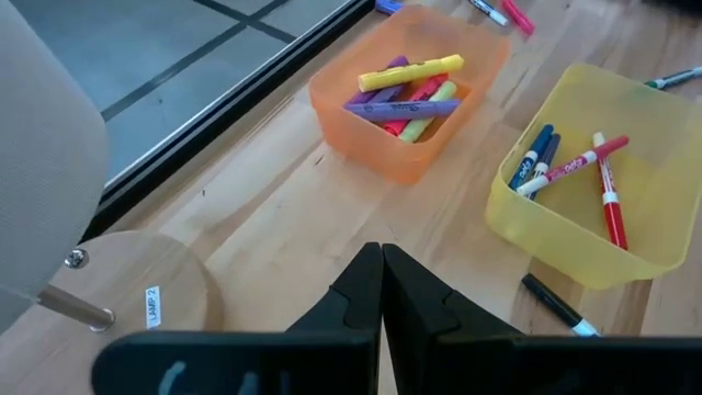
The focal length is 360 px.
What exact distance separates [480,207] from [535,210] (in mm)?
74

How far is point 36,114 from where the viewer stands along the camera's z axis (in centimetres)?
11.7

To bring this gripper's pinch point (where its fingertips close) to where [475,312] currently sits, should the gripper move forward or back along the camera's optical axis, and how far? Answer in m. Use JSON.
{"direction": "back", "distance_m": 0.044}

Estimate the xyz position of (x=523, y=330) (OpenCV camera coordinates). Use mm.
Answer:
(128, 97, 265)

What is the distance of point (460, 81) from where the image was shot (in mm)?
413

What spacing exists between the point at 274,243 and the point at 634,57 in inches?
19.73

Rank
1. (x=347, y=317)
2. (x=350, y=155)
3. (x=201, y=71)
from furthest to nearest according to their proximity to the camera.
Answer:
(x=201, y=71) → (x=350, y=155) → (x=347, y=317)

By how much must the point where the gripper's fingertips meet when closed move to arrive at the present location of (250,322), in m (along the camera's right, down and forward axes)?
(-0.088, 0.073, 0.161)

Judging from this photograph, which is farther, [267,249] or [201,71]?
[201,71]

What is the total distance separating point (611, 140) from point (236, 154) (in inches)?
14.60

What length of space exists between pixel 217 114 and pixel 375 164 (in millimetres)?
178

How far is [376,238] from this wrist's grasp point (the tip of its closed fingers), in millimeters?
200

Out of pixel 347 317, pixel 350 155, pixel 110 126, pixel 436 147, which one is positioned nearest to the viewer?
pixel 347 317

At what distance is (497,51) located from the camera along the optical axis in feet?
1.20

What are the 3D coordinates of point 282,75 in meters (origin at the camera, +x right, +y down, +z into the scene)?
(-0.084, -0.150, 0.419)

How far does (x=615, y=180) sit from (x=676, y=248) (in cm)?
12.4

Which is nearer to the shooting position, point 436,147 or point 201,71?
point 436,147

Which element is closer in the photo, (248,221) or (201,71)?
(248,221)

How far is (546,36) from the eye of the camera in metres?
0.47

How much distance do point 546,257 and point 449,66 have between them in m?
0.23

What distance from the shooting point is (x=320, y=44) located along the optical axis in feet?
1.49

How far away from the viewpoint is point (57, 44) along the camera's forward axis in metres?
2.01

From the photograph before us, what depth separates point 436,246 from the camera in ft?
1.00

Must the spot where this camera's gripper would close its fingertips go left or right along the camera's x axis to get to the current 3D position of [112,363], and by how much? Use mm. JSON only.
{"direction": "left", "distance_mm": 34}

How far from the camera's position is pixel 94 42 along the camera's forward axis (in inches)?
79.72

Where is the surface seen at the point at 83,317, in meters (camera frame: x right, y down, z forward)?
(-0.169, 0.073, 0.220)

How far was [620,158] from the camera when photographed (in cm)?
35.5
